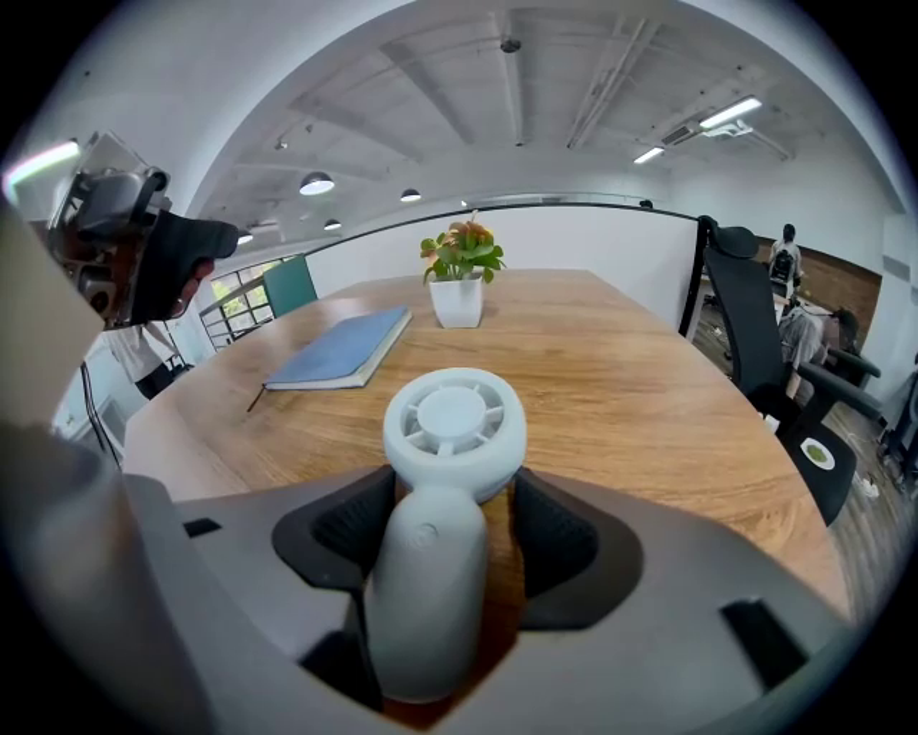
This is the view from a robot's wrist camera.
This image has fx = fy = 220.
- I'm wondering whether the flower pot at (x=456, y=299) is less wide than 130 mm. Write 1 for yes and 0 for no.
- 1
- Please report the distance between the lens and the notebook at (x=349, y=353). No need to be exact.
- 243 mm.
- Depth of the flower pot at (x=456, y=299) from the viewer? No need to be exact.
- 275 mm.
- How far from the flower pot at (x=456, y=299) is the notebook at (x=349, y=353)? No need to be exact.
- 151 mm.
